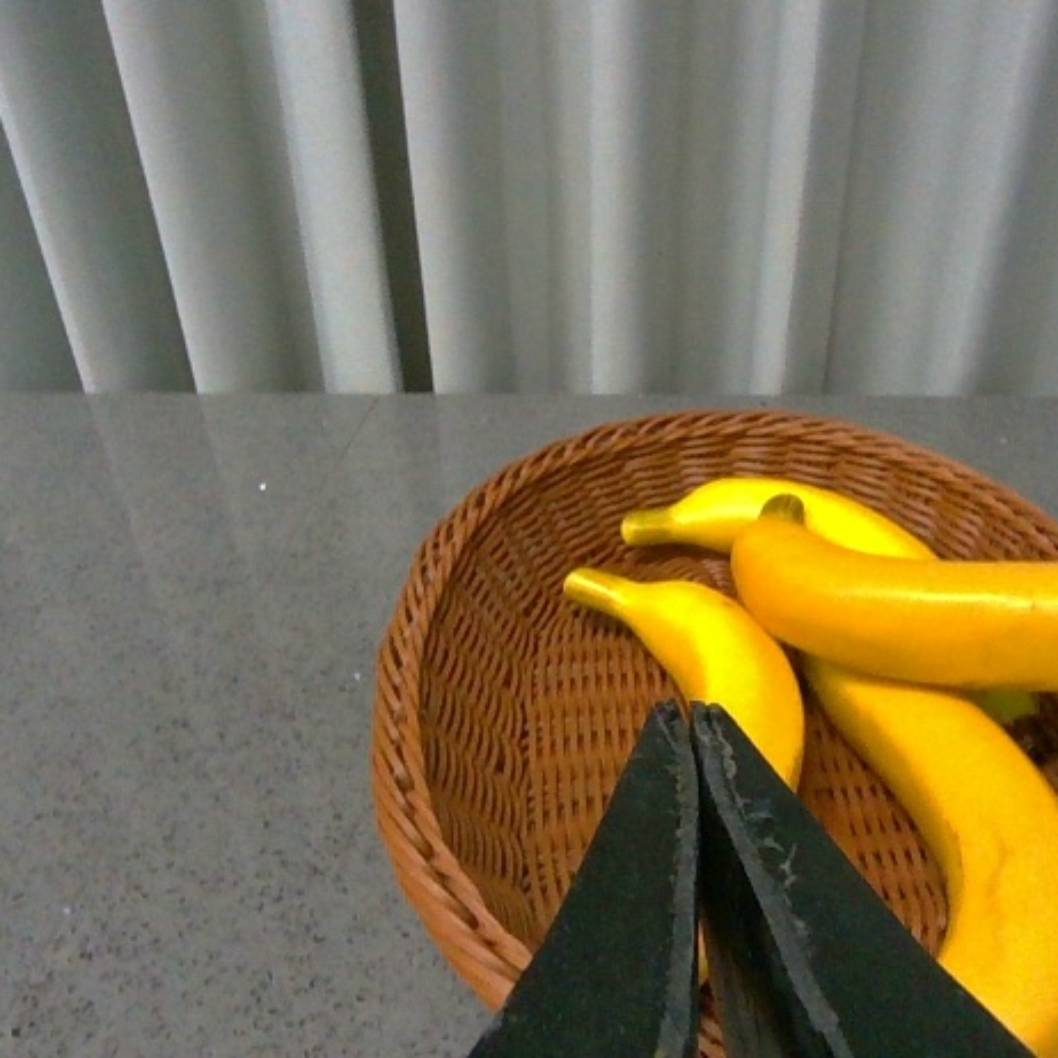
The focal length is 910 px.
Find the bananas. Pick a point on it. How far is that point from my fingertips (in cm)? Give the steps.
Where the fingertips would meet: at (653, 724), depth ≈ 10.0 cm
Bananas: at (995, 626), depth ≈ 28.6 cm
Ahead = object depth − fingertip depth = 28.6 − 10.0 = 18.6 cm
Right of the fingertips ≈ 12.2 cm
Down from the fingertips ≈ 1.1 cm
Total distance = √(ahead² + right² + down²) = √(18.6² + 12.2² + 1.1²) = 22.3 cm
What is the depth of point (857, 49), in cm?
54.6
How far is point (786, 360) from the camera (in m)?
0.646
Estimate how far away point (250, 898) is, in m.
0.295
